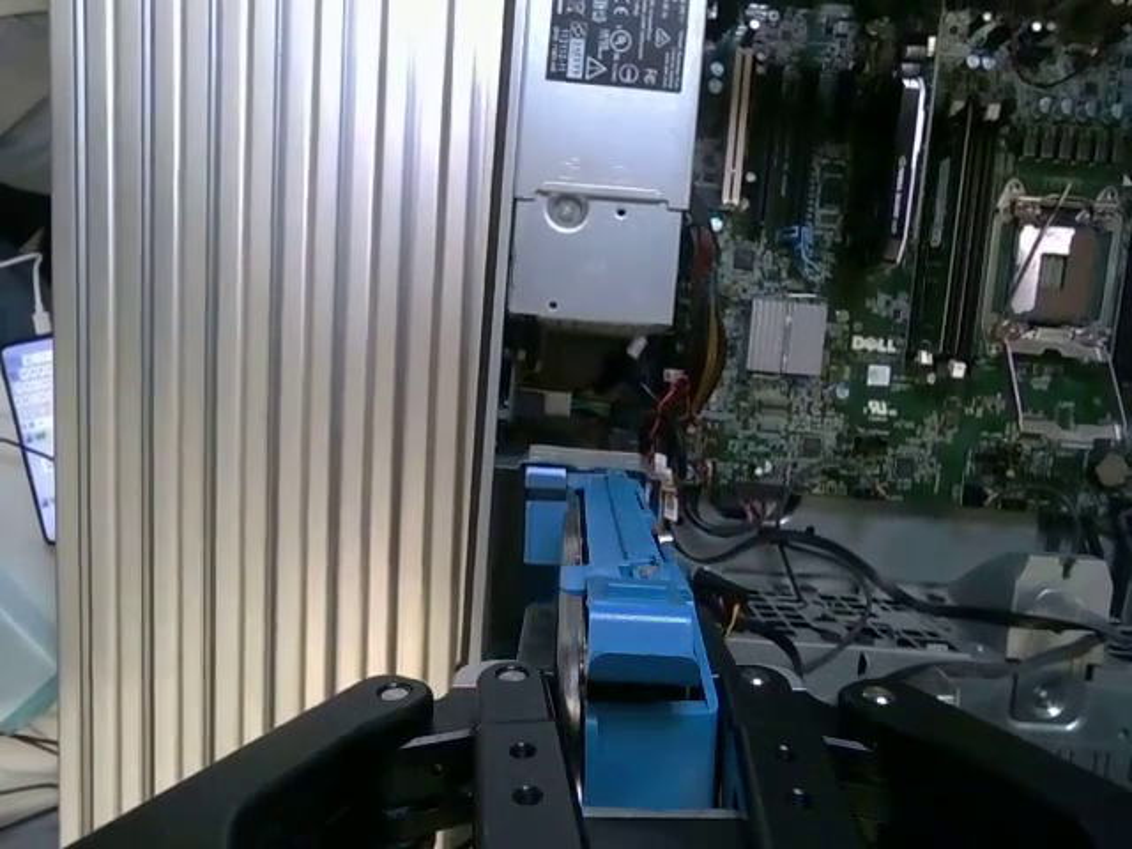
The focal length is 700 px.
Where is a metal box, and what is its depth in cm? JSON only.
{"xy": [611, 69], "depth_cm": 25.8}
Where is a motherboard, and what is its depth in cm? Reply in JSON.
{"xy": [913, 184], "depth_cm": 33.6}
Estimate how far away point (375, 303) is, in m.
0.437
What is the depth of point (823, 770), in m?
0.090
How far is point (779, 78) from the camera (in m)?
0.396
